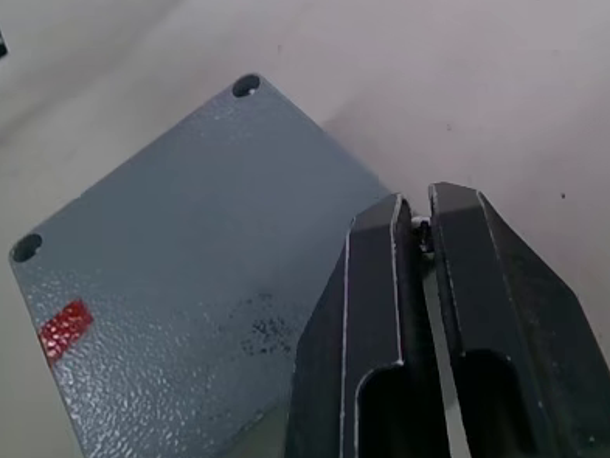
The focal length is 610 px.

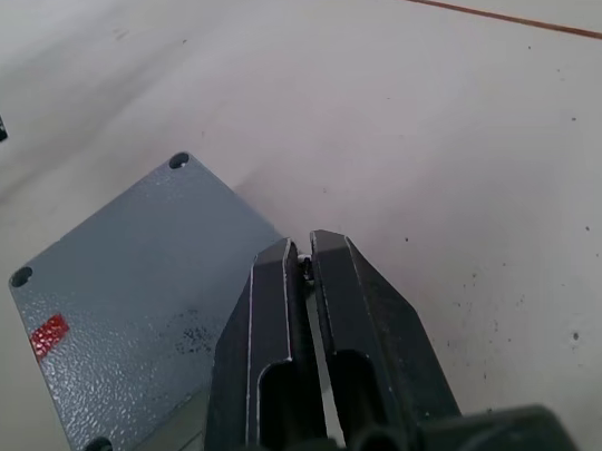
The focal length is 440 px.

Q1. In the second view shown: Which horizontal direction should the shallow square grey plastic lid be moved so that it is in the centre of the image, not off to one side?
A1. right

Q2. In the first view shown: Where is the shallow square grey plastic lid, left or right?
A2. left

